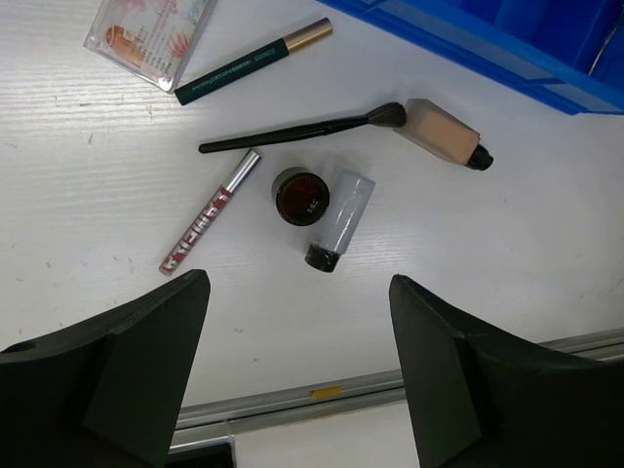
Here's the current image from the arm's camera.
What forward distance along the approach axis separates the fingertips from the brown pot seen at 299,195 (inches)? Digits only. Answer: 5.7
